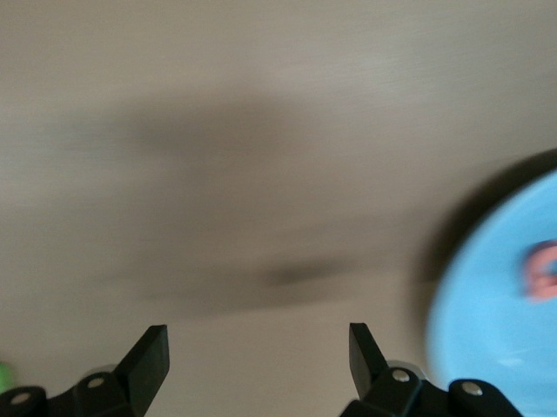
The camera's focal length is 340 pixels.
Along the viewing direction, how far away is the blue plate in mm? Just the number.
206
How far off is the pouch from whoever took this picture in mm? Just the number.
Not in this picture.
